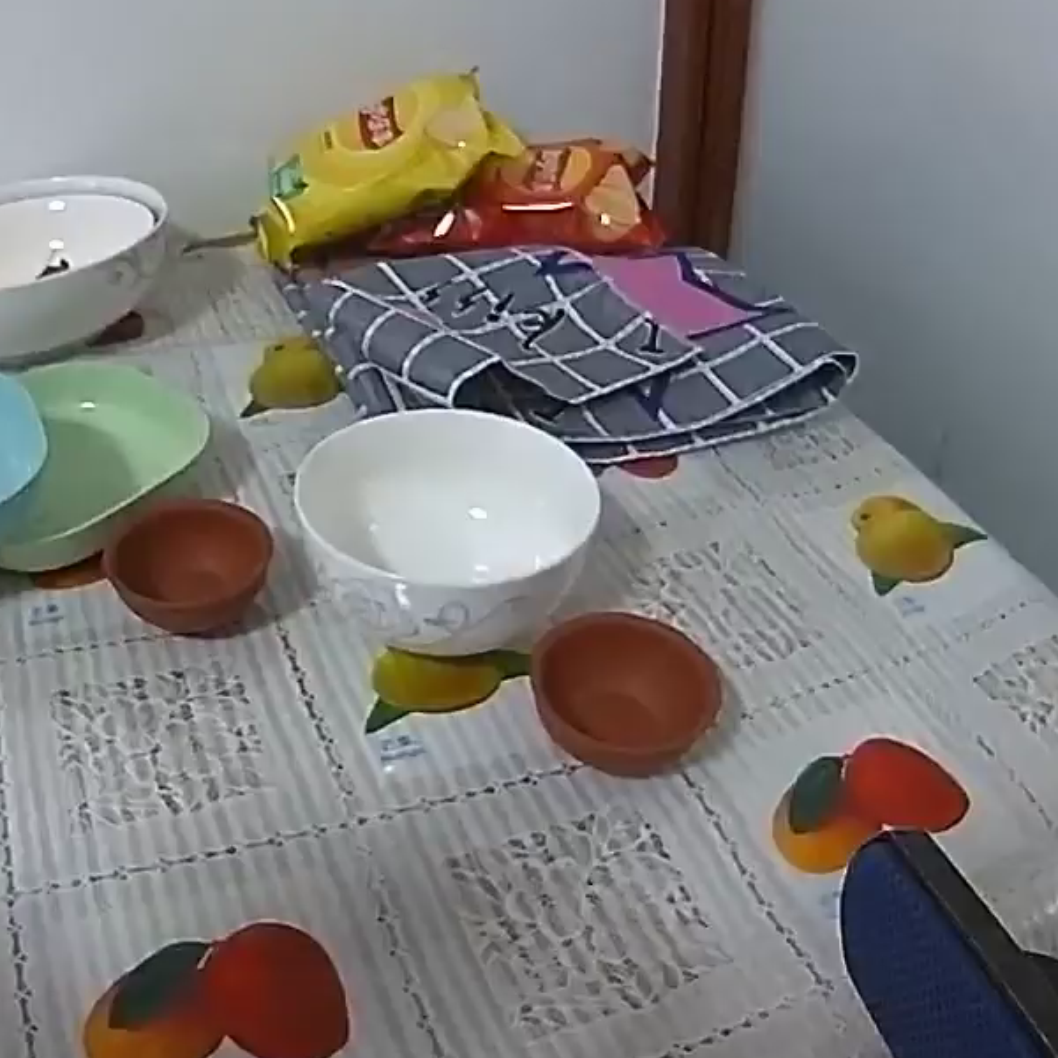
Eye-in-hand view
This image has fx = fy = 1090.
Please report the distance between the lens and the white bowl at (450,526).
47.4 cm, roughly.
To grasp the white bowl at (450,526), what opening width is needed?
About 11.7 cm.
